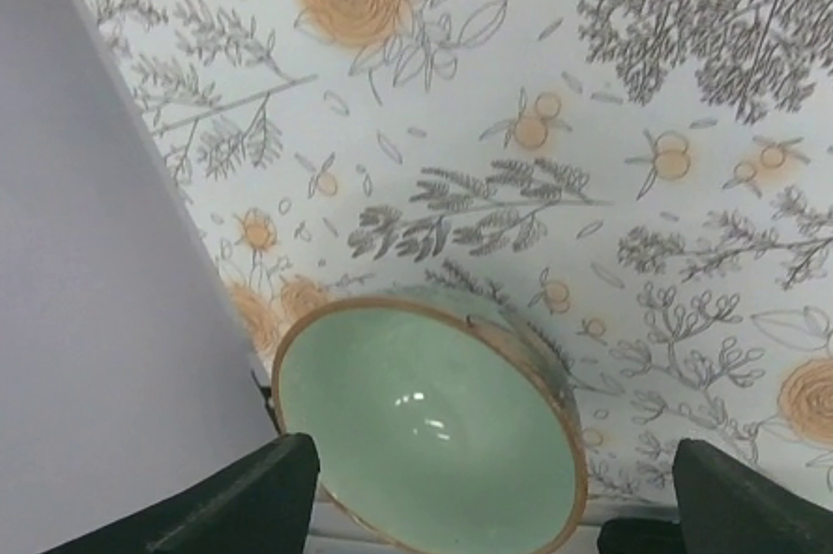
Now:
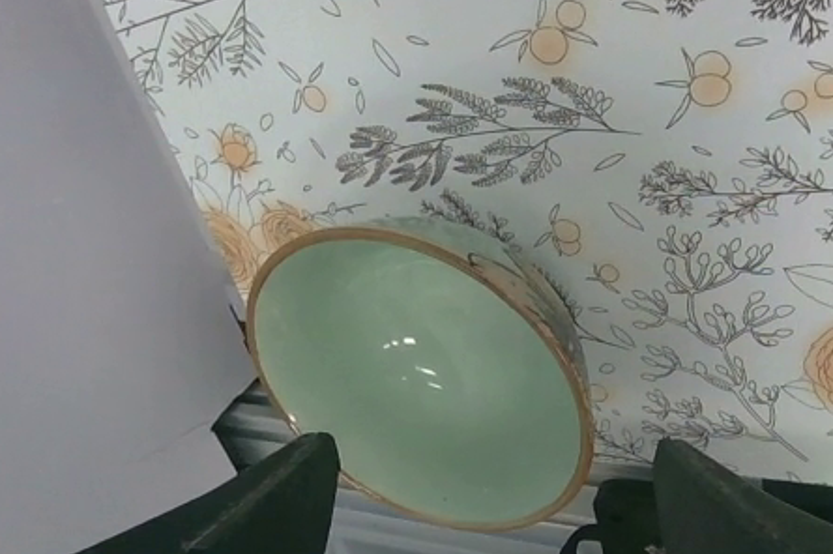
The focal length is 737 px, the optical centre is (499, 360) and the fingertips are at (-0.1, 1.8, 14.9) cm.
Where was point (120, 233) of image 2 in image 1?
[152, 310]
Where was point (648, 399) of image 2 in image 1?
[640, 441]
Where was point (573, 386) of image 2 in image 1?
[565, 430]
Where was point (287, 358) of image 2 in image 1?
[309, 417]
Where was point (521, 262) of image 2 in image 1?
[515, 321]
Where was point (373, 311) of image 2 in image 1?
[385, 371]
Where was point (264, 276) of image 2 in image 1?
[288, 343]
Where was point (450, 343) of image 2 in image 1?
[454, 397]
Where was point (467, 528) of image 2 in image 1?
out of view
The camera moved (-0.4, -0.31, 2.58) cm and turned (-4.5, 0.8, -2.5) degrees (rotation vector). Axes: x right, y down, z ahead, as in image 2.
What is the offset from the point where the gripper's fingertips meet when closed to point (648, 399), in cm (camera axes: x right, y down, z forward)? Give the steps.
Match in image 1: (640, 441)
Lens distortion: small
Corrected for the turn = (640, 441) rotated by (4.5, -0.8, 2.5) degrees = (626, 388)
Disparity in x = 626 - 648 = -22 px
Pixels from centre = 626 - 499 = 127 px
Depth = (focal length * move right - pixels from centre * move ahead) / disparity = (737 * (-0.4) - 127 * 2.58) / (-22) = (-294.8 - 327.66) / (-22) = -622.46 / (-22) = 28.3 cm
Right of the camera = (x - centre x) * depth / focal length = (648 - 499) * 28.3 / 737 = 5.7 cm
Down from the camera = (y - centre y) * depth / focal length = (399 - 360) * 28.3 / 737 = 1.5 cm
From the fingertips = (right, down, depth) - fingertips = (5.7, 1.5, 28.3) - (-0.1, 1.8, 14.9) = (5.8, -0.3, 13.4) cm
Would closing now pinch that exact spot? no
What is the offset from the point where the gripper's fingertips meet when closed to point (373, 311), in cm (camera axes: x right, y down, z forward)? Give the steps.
Match in image 1: (385, 371)
Lens distortion: small
Corrected for the turn = (385, 371) rotated by (4.5, -0.8, 2.5) degrees = (375, 308)
Disparity in y = 308 - 311 = -3 px, too small to triangulate
Depth by eye: about 25.3 cm
Right of the camera = (x - centre x) * depth / focal length = (373 - 499) * 25.3 / 737 = -4.3 cm
Down from the camera = (y - centre y) * depth / focal length = (311 - 360) * 25.3 / 737 = -1.7 cm
From the fingertips = (right, down, depth) - fingertips = (-4.3, -1.7, 25.3) - (-0.1, 1.8, 14.9) = (-4.2, -3.5, 10.4) cm
Would closing now pinch that exact spot? no
